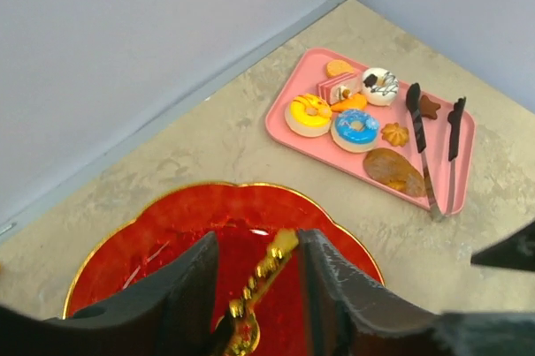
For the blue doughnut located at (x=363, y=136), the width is 6.3 centimeters.
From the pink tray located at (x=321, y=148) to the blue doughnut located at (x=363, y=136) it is 6.1 centimeters.
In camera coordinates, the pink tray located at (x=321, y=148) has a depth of 54.9 centimeters.
